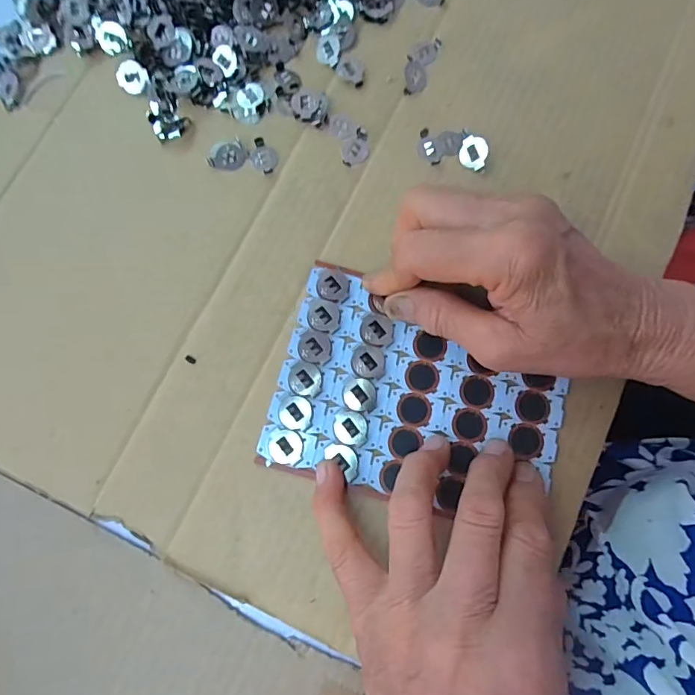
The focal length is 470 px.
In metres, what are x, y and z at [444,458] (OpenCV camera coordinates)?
(0.047, 0.055, 0.228)

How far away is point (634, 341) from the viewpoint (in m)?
0.20

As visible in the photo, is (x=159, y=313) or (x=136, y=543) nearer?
(x=136, y=543)

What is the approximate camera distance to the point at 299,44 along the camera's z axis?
295mm

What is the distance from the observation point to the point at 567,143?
0.919ft

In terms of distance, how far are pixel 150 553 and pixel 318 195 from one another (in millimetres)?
215

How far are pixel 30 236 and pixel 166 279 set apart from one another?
87 millimetres

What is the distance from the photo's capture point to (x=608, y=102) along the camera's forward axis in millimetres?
286

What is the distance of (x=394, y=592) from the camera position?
190 millimetres

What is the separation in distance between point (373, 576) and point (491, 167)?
0.763 ft

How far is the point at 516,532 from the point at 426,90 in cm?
25.4

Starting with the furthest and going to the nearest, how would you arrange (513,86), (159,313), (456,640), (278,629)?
(513,86)
(159,313)
(278,629)
(456,640)

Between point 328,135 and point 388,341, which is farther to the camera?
point 328,135

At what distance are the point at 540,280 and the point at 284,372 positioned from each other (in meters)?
0.13

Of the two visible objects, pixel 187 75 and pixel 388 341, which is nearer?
pixel 388 341

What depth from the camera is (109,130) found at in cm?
28.4

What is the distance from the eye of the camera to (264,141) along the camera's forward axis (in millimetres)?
282

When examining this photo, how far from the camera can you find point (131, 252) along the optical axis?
10.52 inches

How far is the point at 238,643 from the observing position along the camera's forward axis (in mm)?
226

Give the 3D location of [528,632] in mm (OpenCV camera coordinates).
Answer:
(65, 102, 166)

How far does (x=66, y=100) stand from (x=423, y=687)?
1.200ft

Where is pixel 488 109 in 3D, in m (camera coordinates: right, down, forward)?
(0.086, -0.146, 0.285)

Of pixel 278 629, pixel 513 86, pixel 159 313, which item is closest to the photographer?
pixel 278 629
